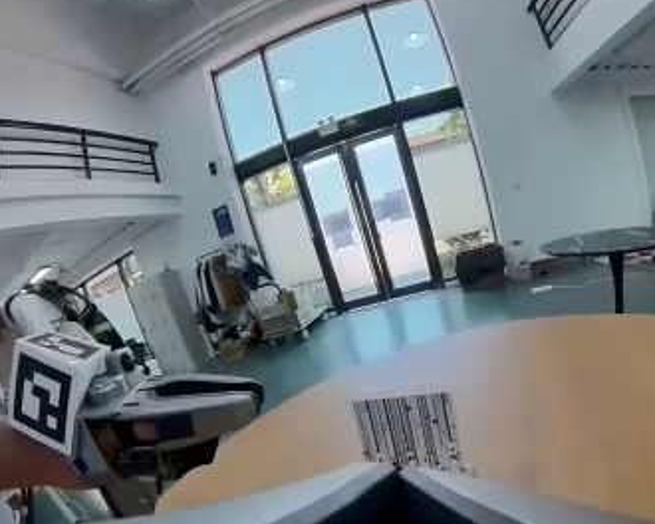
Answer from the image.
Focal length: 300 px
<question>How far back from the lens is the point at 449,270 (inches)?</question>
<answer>148.9</answer>
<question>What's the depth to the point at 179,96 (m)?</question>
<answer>4.505</answer>
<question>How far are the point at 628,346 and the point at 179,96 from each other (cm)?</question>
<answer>571.1</answer>
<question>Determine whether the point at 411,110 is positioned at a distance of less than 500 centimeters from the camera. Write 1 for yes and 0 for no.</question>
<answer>1</answer>
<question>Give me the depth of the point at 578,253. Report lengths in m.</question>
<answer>1.022</answer>
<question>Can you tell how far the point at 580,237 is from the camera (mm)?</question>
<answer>1301</answer>
